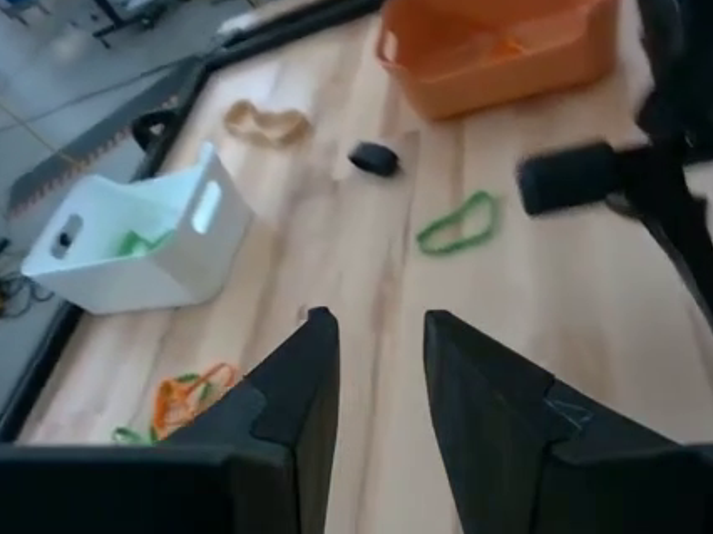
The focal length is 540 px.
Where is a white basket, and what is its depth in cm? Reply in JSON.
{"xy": [117, 226], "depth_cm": 61.1}
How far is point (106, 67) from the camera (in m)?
4.05
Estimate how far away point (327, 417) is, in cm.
8.4
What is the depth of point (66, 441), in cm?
45.6
